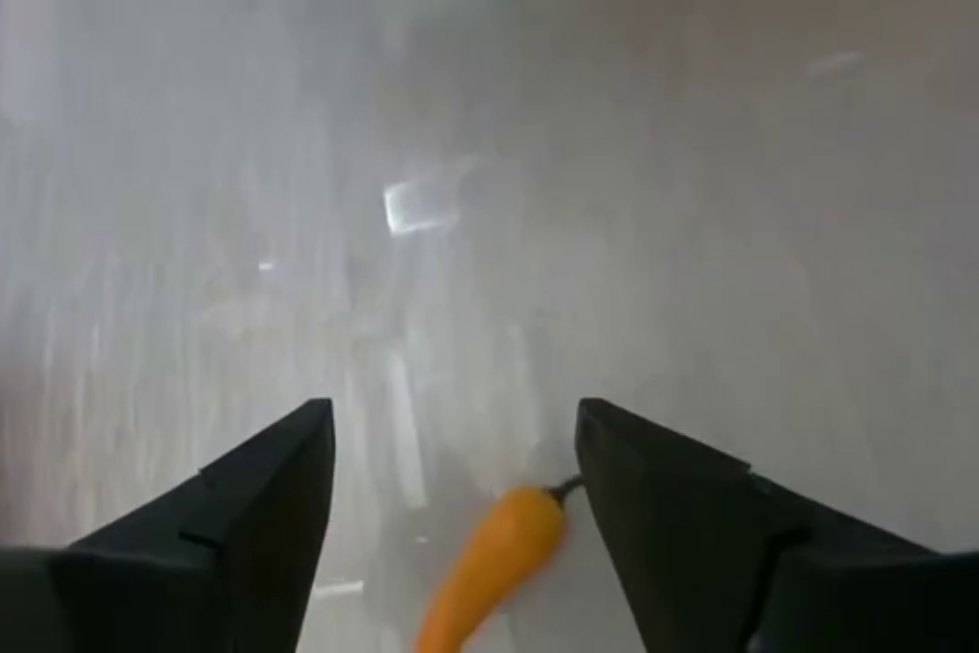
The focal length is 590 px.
TCP to the slim orange plastic chili along tool axis: 15 mm.
